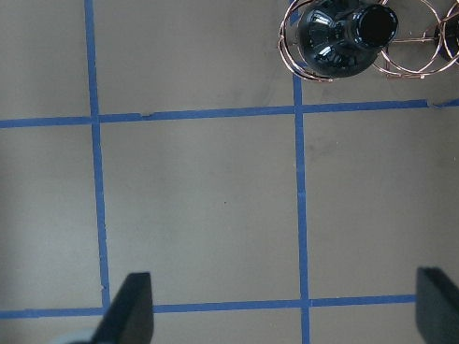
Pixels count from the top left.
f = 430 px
**Find the gripper displacement, left-right and up-down in the camera view, that aligns it with the bottle at x=333, y=19. In cm, please. Reply in plain English.**
Move 5 centimetres right and 11 centimetres up to align with the bottle at x=333, y=19.

**Tell me whether the jaws would still fall short of the bottle at x=333, y=19 once pushed 8 centimetres along their axis.**
yes

